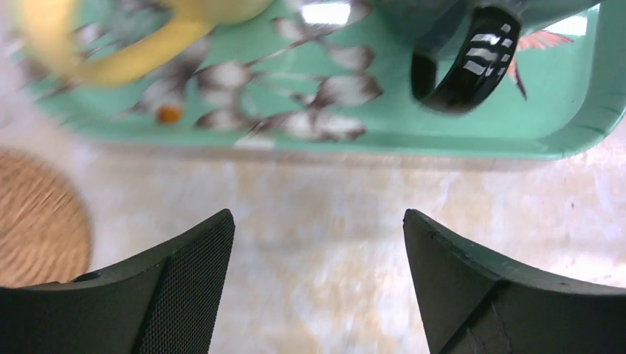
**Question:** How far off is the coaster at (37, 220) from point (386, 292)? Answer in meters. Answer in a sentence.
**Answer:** The Euclidean distance from point (386, 292) to the coaster at (37, 220) measures 0.199 meters.

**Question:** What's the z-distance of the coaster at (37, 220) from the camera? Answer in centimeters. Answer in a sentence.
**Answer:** From the lens, the coaster at (37, 220) is about 17.2 centimeters away.

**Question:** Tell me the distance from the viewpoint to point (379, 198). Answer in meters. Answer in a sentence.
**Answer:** Point (379, 198) is at a depth of 0.181 meters.

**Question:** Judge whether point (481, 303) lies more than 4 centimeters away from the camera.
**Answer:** Yes

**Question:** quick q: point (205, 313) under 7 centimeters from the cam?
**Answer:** No

